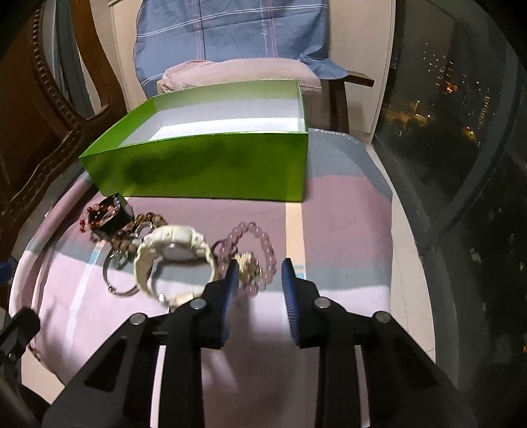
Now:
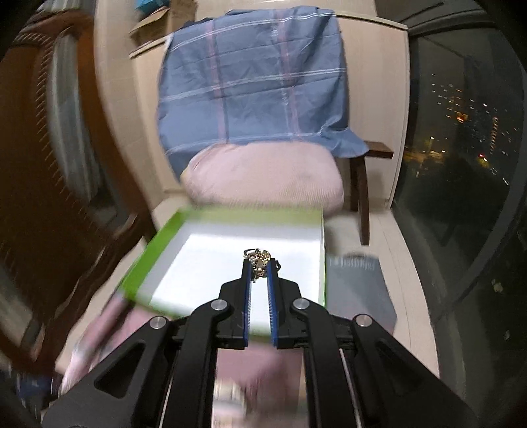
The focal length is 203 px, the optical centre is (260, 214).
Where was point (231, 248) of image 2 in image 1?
[204, 126]
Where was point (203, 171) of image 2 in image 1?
[179, 75]
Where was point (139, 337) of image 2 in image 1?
on the gripper
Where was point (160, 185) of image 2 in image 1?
hidden
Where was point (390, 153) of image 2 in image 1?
[371, 81]
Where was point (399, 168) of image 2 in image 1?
[380, 103]
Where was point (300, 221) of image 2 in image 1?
[277, 91]
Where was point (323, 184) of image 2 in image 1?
[301, 73]
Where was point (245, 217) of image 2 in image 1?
[220, 92]
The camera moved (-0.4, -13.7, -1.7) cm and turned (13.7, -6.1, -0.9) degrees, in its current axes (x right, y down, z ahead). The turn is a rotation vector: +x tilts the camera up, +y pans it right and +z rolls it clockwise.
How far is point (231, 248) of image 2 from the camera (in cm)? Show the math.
Same point in image 1: (204, 126)
Lens distortion: too large to triangulate
Depth ≈ 37.2 cm
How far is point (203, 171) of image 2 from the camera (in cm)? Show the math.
Same point in image 1: (179, 75)
Lens distortion: too large to triangulate
Depth ≈ 48.9 cm
